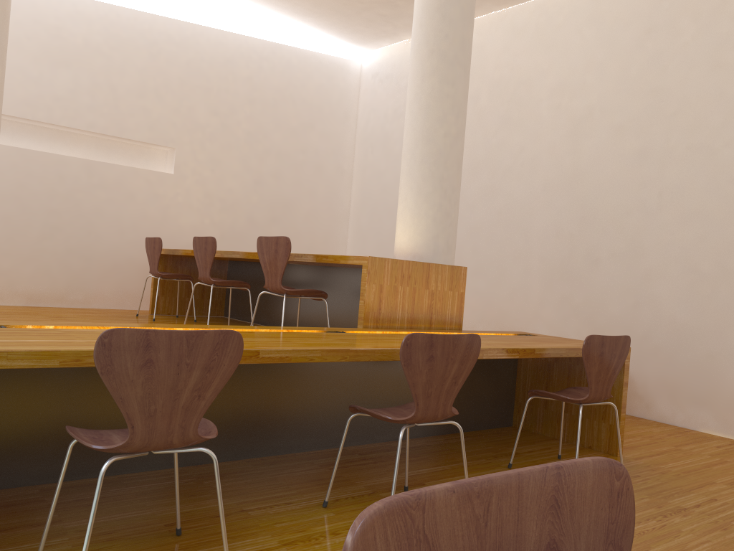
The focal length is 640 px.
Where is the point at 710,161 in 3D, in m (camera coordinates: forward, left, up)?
(4.47, -2.42, 0.80)

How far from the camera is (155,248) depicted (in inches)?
209

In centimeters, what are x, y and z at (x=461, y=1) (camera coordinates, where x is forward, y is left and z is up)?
(428, -64, 184)

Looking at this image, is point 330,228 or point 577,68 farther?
point 330,228

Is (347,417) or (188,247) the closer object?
(347,417)

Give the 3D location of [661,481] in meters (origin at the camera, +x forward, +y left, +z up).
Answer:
(3.08, -1.43, -1.00)

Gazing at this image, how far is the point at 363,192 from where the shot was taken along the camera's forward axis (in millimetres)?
7592

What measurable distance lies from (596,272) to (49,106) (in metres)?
4.95

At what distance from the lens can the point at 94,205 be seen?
5950mm

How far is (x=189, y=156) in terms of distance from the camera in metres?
6.50

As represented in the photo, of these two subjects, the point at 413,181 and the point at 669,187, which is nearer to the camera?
the point at 413,181

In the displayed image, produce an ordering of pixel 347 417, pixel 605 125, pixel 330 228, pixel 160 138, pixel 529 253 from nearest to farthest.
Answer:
1. pixel 347 417
2. pixel 605 125
3. pixel 529 253
4. pixel 160 138
5. pixel 330 228

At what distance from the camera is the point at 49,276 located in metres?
5.74

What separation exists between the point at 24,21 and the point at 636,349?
577cm

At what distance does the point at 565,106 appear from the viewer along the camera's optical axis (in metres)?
5.44

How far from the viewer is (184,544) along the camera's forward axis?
1.96 meters

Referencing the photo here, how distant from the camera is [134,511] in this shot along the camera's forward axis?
7.18 feet

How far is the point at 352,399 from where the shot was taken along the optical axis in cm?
325

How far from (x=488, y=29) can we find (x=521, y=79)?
28.8 inches

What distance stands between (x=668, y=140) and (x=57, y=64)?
5.18 m

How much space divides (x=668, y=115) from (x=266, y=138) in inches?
161

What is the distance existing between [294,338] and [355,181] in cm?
542

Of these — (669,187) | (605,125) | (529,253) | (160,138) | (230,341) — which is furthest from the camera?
(160,138)
